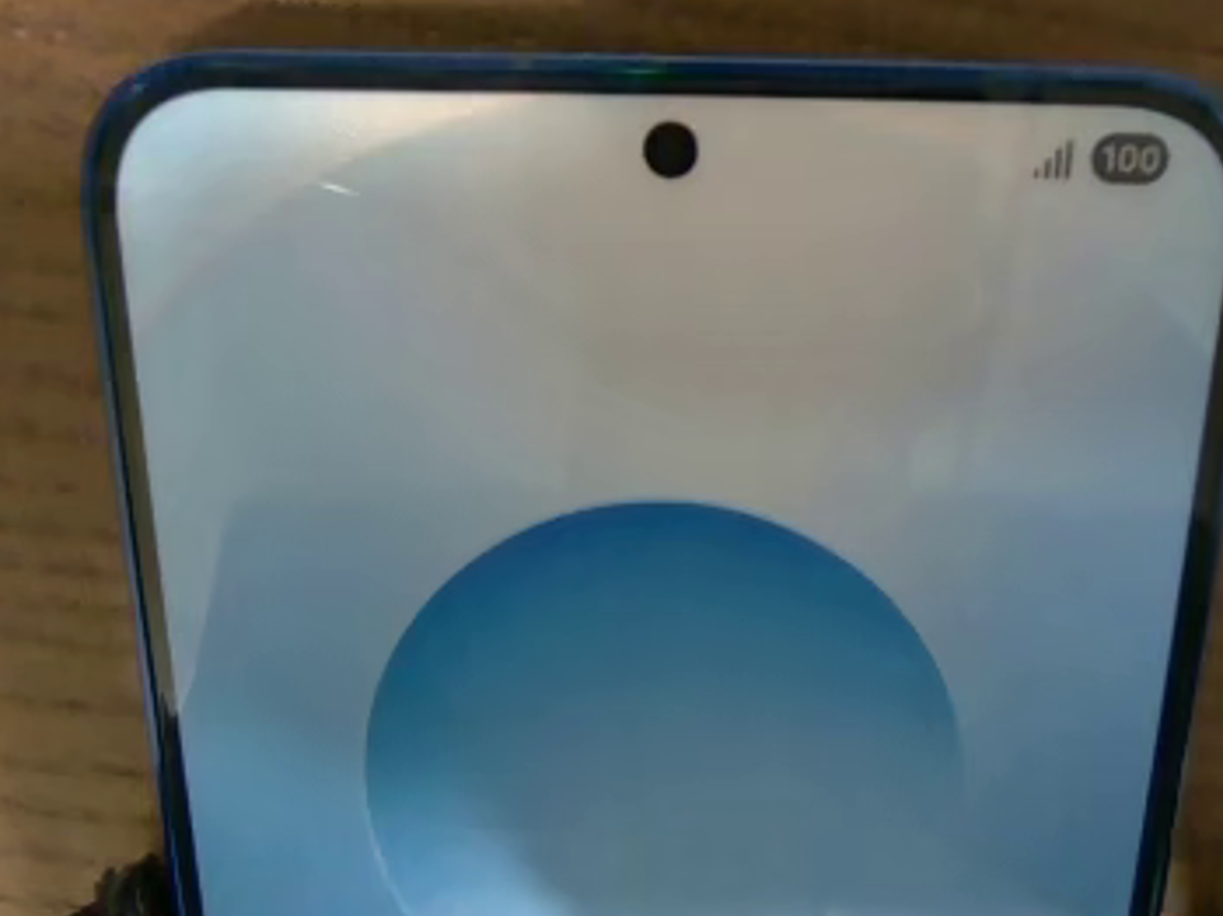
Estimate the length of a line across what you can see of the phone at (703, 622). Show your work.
Real size ≈ 7.5 cm
Endpoints: (141, 622), (1203, 622)
Apparent size = 1203 - 141 = 1062 px
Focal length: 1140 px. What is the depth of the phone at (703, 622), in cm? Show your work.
Depth = focal length * real size / apparent size = 1140 * 7.5 / 1062 = 8.1 cm
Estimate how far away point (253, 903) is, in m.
0.085
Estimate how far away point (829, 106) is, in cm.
6.9
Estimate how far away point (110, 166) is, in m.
0.071
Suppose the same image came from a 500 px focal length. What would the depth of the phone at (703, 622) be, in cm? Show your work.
Depth = focal length * real size / apparent size = 500 * 7.5 / 1062 = 3.5 cm
